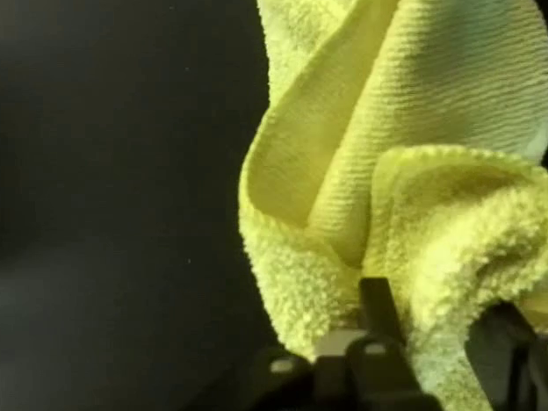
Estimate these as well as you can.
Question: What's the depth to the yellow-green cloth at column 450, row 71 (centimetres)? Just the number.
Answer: 16.7

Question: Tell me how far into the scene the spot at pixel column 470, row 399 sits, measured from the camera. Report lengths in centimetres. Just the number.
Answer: 16.4

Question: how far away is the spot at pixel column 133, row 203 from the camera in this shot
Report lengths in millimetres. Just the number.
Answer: 433

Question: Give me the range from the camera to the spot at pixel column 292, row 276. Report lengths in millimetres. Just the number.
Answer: 164

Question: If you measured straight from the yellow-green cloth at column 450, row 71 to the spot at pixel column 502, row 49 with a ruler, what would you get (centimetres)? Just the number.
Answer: 1.5

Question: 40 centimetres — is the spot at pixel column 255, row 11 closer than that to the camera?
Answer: yep

